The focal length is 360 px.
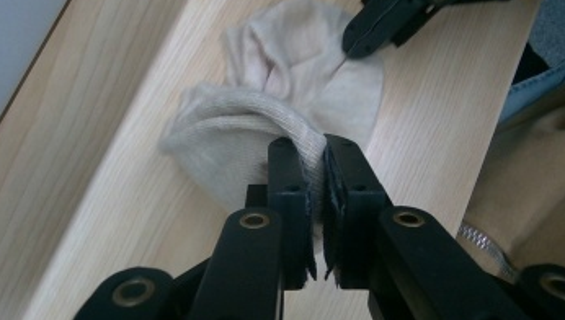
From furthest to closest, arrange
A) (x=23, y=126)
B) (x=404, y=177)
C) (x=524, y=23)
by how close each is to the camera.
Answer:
(x=524, y=23) > (x=404, y=177) > (x=23, y=126)

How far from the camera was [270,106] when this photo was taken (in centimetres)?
10.8

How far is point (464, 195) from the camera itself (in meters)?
0.189

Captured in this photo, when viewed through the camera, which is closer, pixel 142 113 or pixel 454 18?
pixel 142 113

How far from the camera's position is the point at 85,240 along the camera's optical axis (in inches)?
6.09

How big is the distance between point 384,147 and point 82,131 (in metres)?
0.145

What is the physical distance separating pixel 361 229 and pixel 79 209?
13.1cm

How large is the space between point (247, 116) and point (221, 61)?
2.90 inches

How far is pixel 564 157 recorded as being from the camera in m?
0.201

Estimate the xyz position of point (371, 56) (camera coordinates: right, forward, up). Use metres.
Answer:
(0.046, 0.184, 0.053)

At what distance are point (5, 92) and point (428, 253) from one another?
0.560 feet

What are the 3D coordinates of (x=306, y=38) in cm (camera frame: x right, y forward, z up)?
(1.2, 17.9, 6.1)

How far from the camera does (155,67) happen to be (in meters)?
0.167

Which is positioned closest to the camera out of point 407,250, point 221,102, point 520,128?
point 407,250

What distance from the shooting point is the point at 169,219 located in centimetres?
16.2

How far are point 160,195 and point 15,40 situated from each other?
8.8 cm

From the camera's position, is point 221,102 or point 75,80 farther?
point 75,80

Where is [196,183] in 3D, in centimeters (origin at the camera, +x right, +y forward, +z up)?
(-3.9, 16.1, -1.1)

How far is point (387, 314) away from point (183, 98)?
0.433ft

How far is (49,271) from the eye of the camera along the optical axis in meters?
0.151

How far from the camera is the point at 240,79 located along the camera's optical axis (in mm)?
173

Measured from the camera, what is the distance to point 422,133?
18.8 centimetres

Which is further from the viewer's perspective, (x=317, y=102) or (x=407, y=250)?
(x=317, y=102)
